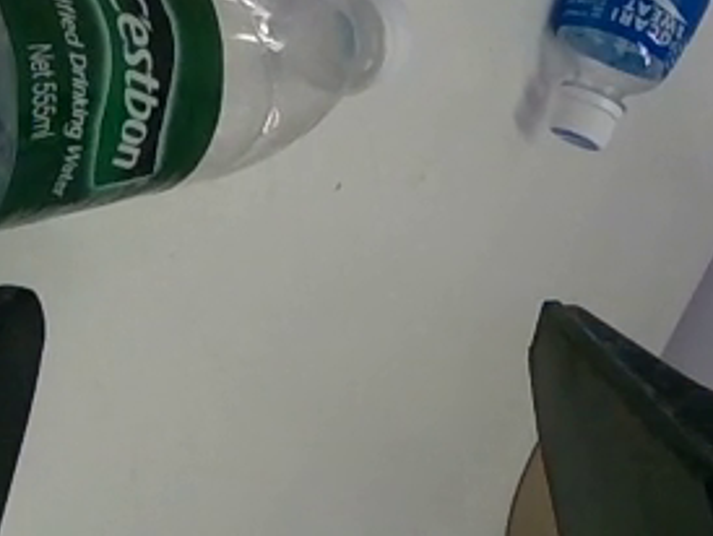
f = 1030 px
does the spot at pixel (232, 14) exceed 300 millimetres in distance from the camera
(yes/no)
No.
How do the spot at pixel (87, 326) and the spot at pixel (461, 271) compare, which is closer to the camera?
The spot at pixel (87, 326).
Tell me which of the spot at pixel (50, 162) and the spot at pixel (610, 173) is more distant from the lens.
The spot at pixel (610, 173).
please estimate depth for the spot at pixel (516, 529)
745 millimetres.
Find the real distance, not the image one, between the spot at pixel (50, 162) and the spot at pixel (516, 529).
619 millimetres.
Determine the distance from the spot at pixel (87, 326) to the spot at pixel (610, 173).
422 millimetres.
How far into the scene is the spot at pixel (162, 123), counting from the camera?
205 millimetres.
